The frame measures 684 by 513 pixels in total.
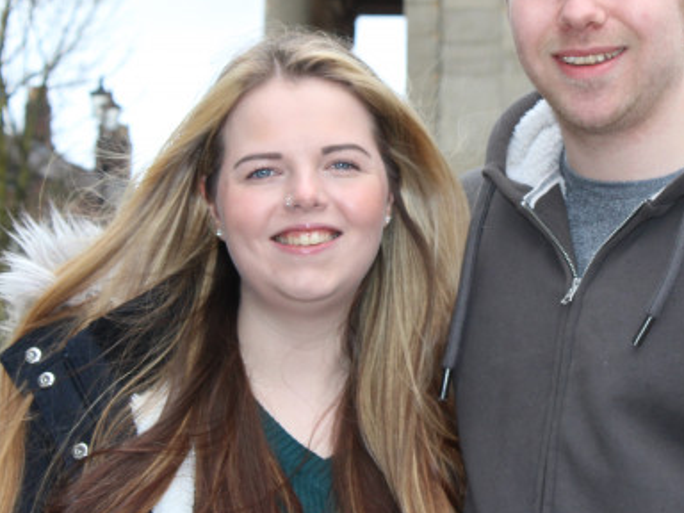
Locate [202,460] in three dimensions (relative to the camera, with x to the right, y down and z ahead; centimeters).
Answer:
(-28, 41, 329)

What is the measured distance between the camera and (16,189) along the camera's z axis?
94.1ft

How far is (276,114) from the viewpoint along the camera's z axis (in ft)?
11.2

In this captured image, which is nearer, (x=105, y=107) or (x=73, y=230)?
(x=73, y=230)

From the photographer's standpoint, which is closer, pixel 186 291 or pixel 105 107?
pixel 186 291

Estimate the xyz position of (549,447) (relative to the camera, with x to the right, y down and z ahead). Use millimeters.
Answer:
(386, 357, 3010)

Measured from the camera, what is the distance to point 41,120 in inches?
1219

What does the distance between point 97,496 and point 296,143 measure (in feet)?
2.66

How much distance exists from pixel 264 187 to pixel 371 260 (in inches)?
11.7

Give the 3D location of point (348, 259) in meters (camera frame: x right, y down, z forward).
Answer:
(0.01, 0.01, 3.35)

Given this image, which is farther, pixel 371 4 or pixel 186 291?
pixel 371 4

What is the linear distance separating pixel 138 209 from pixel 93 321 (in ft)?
1.25

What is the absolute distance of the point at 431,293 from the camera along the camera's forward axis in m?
3.70

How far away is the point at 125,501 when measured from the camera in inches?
125

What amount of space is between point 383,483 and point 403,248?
0.60 metres

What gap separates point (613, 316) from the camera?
2.98 m

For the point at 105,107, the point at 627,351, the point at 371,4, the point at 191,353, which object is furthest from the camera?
the point at 371,4

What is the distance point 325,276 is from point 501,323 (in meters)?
0.37

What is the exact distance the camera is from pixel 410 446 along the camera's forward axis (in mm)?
3389

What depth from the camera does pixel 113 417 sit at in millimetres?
3299

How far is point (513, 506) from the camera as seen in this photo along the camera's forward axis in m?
3.07

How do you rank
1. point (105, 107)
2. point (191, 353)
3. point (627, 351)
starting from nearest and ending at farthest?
point (627, 351), point (191, 353), point (105, 107)

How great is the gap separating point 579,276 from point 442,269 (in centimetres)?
60
